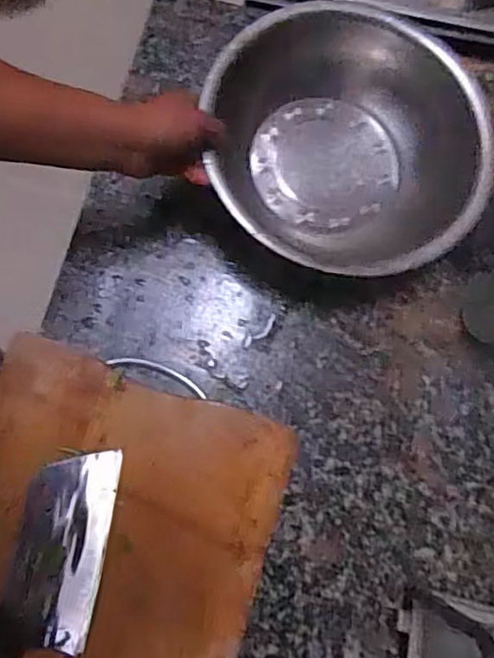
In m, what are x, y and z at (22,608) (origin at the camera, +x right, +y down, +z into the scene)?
(-0.203, 0.247, 0.550)

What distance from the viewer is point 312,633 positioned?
59.0 cm

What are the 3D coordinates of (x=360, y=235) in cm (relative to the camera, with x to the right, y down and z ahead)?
(11.4, -9.8, 63.4)

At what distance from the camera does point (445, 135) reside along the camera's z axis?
61.1 cm

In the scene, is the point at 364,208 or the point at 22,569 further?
the point at 364,208

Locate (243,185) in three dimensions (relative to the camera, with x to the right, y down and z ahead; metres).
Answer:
(-0.006, -0.145, 0.600)

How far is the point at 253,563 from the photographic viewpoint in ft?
1.894

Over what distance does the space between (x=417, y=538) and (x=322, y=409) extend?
13.9 cm

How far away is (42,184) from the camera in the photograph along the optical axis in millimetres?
687

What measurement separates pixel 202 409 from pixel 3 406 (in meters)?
0.190

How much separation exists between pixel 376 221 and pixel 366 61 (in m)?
0.160

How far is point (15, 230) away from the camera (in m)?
0.699

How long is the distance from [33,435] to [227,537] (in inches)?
7.92

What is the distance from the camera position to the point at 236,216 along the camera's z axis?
54.7 cm

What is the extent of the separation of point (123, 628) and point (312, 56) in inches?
22.10

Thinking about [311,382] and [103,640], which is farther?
[311,382]

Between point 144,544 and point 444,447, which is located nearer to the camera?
point 144,544

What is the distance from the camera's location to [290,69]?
58.8cm

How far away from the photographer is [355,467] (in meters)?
0.614

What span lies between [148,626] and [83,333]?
27.0cm

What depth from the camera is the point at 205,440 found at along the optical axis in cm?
58.4
